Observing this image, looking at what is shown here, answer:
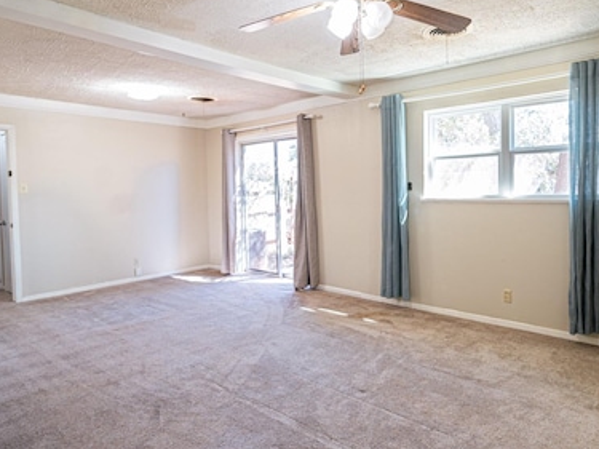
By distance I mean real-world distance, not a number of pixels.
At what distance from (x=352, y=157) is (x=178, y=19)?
2.59 m

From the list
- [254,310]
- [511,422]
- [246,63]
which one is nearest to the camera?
[511,422]

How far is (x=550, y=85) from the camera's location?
11.3 feet

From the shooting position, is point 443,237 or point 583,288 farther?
point 443,237

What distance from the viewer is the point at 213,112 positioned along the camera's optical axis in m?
6.50

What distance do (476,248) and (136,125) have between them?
4.88m

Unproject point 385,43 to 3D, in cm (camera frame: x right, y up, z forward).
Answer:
(68, 141, 335)

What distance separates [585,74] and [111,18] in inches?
133

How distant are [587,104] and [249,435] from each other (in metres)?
3.24

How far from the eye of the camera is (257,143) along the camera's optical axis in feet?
21.8

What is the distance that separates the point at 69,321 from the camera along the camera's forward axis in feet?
15.2

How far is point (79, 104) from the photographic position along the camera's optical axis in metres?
5.80

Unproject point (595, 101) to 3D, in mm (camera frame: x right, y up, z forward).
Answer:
(2244, 932, 3110)

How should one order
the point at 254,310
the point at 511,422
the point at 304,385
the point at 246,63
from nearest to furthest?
1. the point at 511,422
2. the point at 304,385
3. the point at 246,63
4. the point at 254,310

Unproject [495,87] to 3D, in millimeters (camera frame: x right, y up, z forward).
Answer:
(1763, 1228, 3756)

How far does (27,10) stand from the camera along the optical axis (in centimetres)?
261

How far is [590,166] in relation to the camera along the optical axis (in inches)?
124

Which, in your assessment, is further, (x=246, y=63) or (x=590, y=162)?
(x=246, y=63)

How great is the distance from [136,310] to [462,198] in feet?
11.6

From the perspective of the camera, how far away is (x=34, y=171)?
5.61 m

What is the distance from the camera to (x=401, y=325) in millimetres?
4068

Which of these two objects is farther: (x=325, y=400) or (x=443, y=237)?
(x=443, y=237)

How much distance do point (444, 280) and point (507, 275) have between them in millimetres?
631
